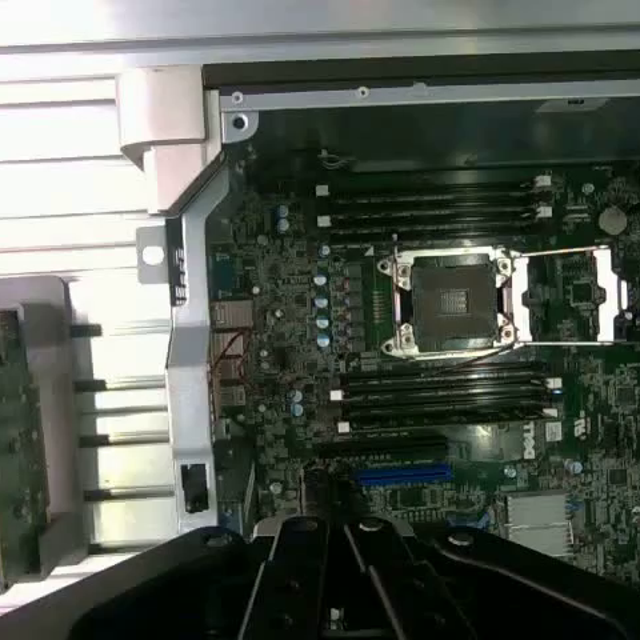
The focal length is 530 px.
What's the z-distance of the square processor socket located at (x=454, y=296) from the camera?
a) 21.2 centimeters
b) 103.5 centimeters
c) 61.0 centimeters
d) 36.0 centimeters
d
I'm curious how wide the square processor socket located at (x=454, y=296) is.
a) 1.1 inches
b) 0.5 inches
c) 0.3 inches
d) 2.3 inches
d
